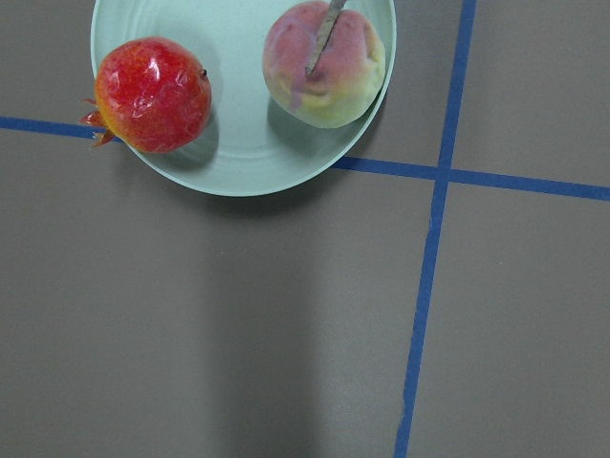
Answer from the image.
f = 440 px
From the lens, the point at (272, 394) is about thirty-seven centimetres away.
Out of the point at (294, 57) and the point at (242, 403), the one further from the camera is the point at (242, 403).
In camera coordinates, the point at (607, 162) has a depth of thirty-three centimetres.
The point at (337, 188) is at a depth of thirty-five centimetres.
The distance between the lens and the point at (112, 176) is thirty-seven centimetres.
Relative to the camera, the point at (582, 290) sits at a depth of thirty-four centimetres.
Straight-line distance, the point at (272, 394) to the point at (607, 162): thirty-two centimetres.
